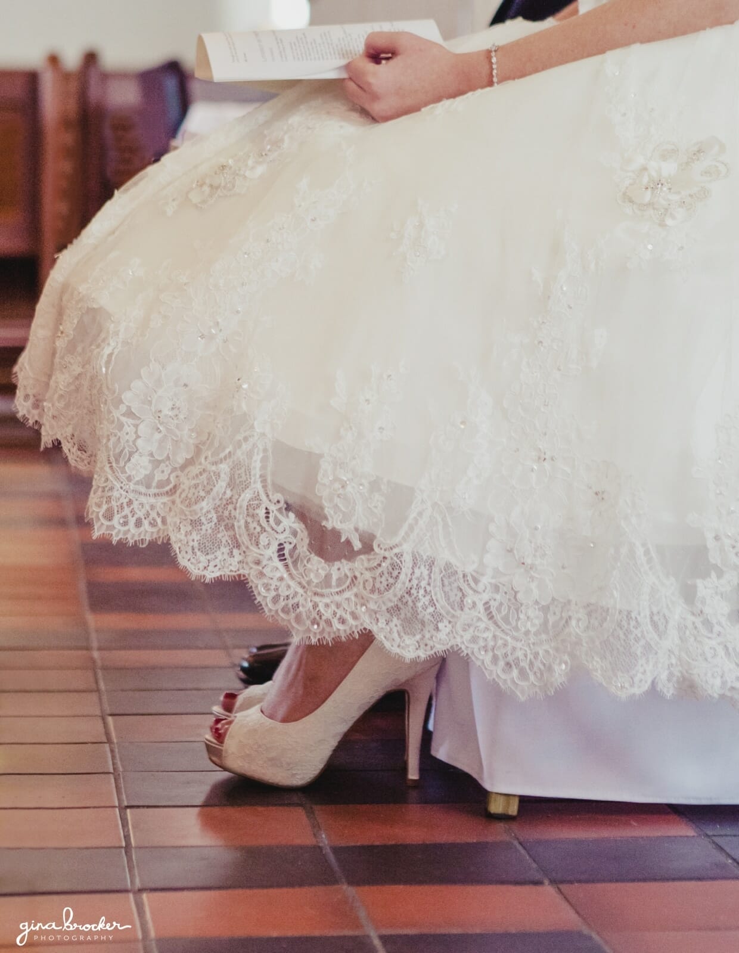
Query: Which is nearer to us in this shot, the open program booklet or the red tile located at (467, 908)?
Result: The red tile is the nearer one.
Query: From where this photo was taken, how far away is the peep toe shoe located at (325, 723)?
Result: Roughly 143 cm from the viewpoint.
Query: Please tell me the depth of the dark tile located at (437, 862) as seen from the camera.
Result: I'd say 135 cm.
